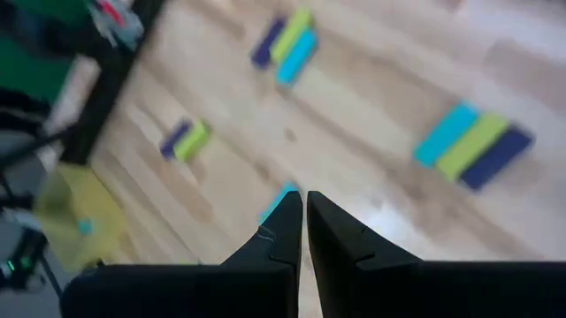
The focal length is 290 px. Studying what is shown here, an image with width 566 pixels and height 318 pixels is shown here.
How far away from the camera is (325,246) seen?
8.0 centimetres

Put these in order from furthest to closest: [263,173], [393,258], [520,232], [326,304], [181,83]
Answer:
[181,83], [263,173], [520,232], [326,304], [393,258]

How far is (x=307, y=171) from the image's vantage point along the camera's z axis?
1.295 feet

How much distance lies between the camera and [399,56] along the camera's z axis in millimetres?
348

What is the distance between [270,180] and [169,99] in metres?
0.26

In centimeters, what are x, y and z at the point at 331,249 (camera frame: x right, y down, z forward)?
(1.3, 2.5, 7.6)

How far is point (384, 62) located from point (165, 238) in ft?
1.48

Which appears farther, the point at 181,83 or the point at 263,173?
the point at 181,83

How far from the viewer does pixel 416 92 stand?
0.34 meters

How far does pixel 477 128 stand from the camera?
297 millimetres

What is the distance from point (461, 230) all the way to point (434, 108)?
0.454ft

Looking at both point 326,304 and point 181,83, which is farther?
point 181,83

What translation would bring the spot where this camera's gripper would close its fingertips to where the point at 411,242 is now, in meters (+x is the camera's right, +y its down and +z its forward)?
(0.141, 0.082, 0.223)

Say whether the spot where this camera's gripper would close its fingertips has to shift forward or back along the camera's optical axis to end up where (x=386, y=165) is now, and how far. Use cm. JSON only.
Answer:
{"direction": "forward", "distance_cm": 23.9}

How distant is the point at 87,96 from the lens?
60.1 centimetres

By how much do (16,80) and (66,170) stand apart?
1083 mm

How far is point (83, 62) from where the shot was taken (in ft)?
2.15

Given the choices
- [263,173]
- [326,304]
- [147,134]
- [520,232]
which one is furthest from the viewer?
[147,134]

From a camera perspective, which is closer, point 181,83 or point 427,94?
point 427,94

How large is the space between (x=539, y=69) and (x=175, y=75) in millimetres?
511

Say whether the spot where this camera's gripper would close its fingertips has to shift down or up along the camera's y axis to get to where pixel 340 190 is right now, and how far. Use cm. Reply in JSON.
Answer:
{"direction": "down", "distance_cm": 2.6}

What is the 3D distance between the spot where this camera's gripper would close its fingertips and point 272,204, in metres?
0.31

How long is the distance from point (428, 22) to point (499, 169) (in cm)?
18.3

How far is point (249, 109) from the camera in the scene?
1.451ft

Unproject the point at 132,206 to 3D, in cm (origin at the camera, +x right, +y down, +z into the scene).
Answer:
(-28.9, 9.7, 55.5)

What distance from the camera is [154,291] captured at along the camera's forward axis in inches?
1.33

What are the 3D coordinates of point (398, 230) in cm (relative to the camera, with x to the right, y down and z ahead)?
(13.8, 8.7, 33.9)
